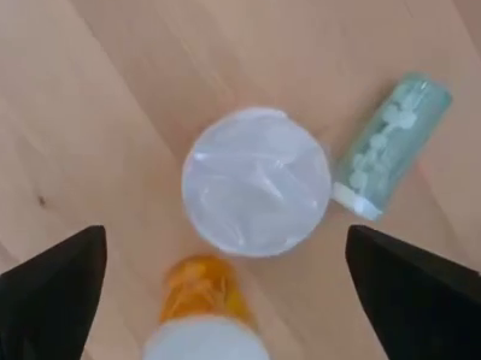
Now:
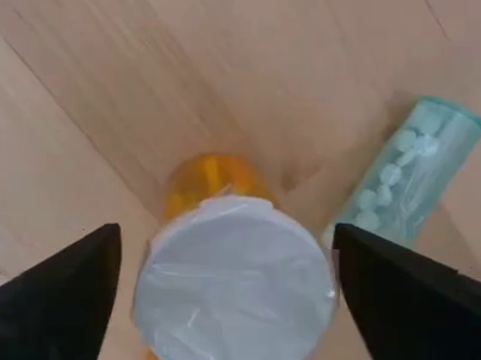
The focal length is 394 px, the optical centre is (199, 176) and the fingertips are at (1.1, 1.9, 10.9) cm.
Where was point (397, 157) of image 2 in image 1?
[382, 127]
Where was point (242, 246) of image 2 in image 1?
[264, 138]
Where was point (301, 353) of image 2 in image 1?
[302, 230]
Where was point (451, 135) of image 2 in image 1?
[425, 108]
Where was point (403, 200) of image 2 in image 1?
[387, 161]
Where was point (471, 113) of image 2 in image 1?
[441, 90]
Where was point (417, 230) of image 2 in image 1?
[396, 182]
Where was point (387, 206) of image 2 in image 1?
[374, 166]
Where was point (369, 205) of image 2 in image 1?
[360, 166]
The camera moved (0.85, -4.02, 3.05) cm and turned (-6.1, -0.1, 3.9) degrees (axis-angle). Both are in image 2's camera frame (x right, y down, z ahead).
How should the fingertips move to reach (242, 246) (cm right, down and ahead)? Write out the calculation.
Same point in image 1: (264, 138)
Lens distortion: small
Corrected for the turn = (264, 138) rotated by (6.1, 0.1, -3.9) degrees = (262, 91)
Shift in y = 91 - 246 = -155 px
Pixels from centre = 91 - 176 = -85 px
Depth = (focal length × move down - pixels from centre × move ahead) / shift = (394 × (-4.02) - (-85) × 3.05) / (-155) = (-1583.88 - (-259.25)) / (-155) = -1324.63 / (-155) = 8.5 cm
Right of the camera = (x - centre x) × depth / focal length = (242 - 199) × 8.5 / 394 = 0.9 cm
Down from the camera = (y - centre y) × depth / focal length = (246 - 176) × 8.5 / 394 = 1.5 cm
Offset = (right, down, depth) - fingertips = (0.9, 1.5, 8.5) - (1.1, 1.9, 10.9) = (-0.2, -0.4, -2.4) cm
Between the fingers? maybe
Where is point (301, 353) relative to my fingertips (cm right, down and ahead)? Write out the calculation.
Same point in image 1: (302, 230)
Lens distortion: small
Corrected for the turn = (302, 230) rotated by (6.1, 0.1, -3.9) degrees = (304, 181)
Shift in y = 181 - 353 = -172 px
Pixels from centre = 181 - 176 = 5 px
Depth = (focal length × move down - pixels from centre × move ahead) / shift = (394 × (-4.02) - 5 × 3.05) / (-172) = (-1583.88 - 15.25) / (-172) = -1599.13 / (-172) = 9.3 cm
Right of the camera = (x - centre x) × depth / focal length = (301 - 199) × 9.3 / 394 = 2.4 cm
Down from the camera = (y - centre y) × depth / focal length = (353 - 176) × 9.3 / 394 = 4.2 cm
Offset = (right, down, depth) - fingertips = (2.4, 4.2, 9.3) - (1.1, 1.9, 10.9) = (1.3, 2.3, -1.6) cm
Between the fingers? maybe
